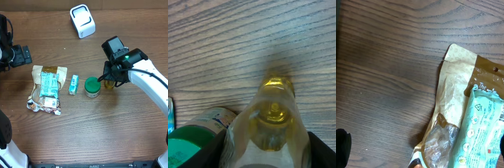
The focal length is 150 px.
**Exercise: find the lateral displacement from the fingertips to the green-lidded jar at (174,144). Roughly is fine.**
Left: 8 cm

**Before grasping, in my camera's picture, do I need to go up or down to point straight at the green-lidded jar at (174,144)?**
Down

